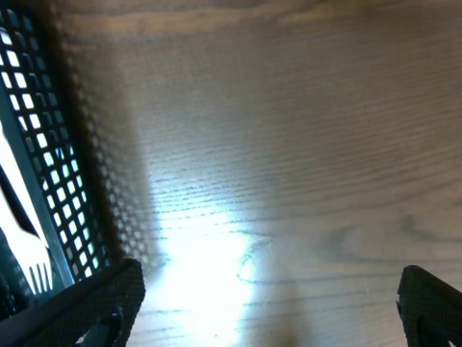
Need to align with the black basket @ x=7, y=42: what's my horizontal and vertical correction?
A) 5.8 inches to the right; 2.6 inches down
B) 5.8 inches to the left; 2.6 inches up
C) 5.8 inches to the right; 2.6 inches up
D) 5.8 inches to the left; 2.6 inches down
Answer:
B)
what's the side-to-side gap from the fingers to the white fork @ x=28, y=246
A) 7.8 inches to the right
B) 7.8 inches to the left
Answer:
B)
Advance the TCP 2.1 inches along its approach direction: would it remain short of the black basket @ x=7, y=42?
A) No
B) Yes
Answer:
B)
Along the gripper's pointing direction, how far is the fingertip plane from the white fork @ x=28, y=246?
A) 5.2 inches
B) 10.9 inches
Answer:
A)
